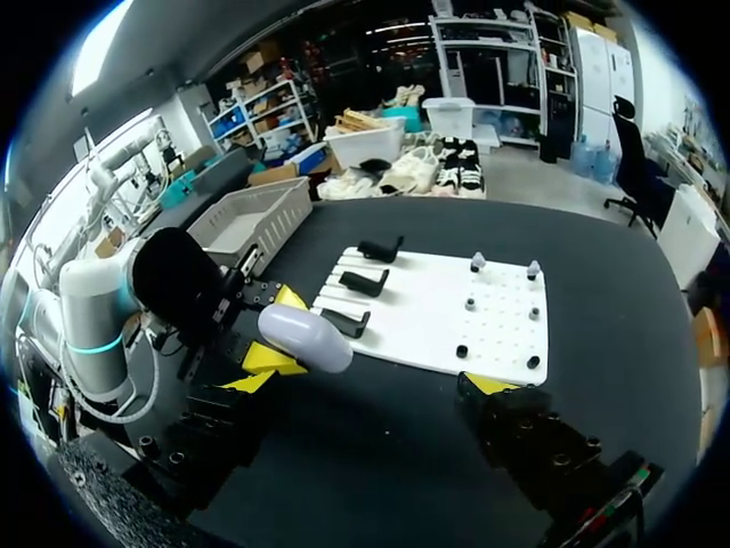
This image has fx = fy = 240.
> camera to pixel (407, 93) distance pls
46.1 inches
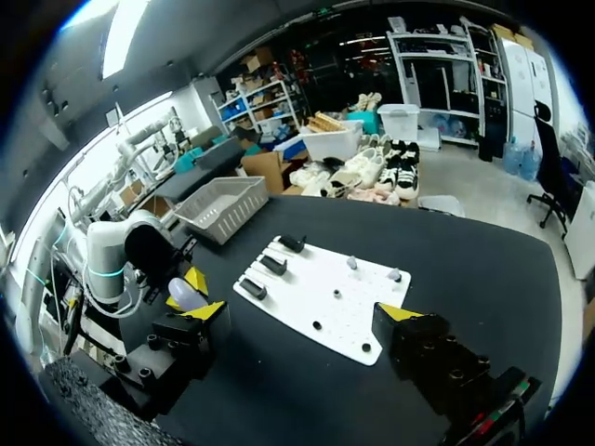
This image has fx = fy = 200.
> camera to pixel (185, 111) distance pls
137.3 inches
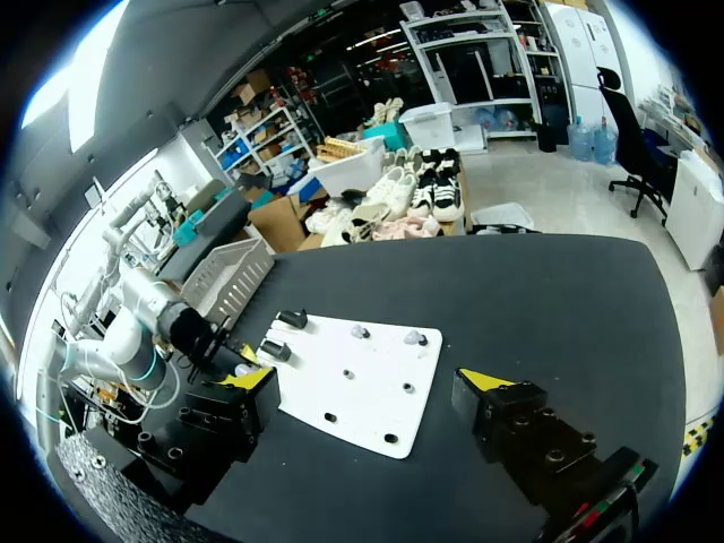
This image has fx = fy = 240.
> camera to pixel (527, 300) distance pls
10.0 inches
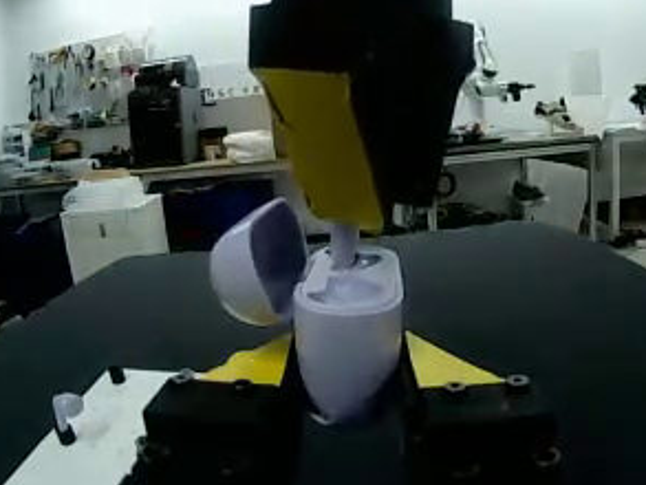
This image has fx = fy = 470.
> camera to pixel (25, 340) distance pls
15.9 inches
